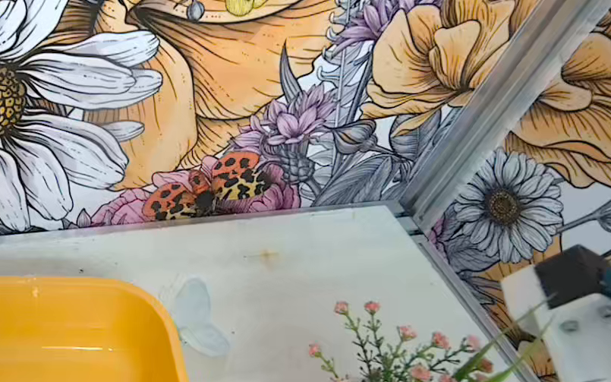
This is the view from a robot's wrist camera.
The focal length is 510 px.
| pixel [310, 112] range from camera | 56.7 cm |
| which nearer pixel [64, 342] vs pixel [429, 314] | Pixel [64, 342] |
| nearer item, pixel [20, 287] vs pixel [347, 165] | Pixel [20, 287] |
| pixel [376, 266] range from camera | 62.9 cm |
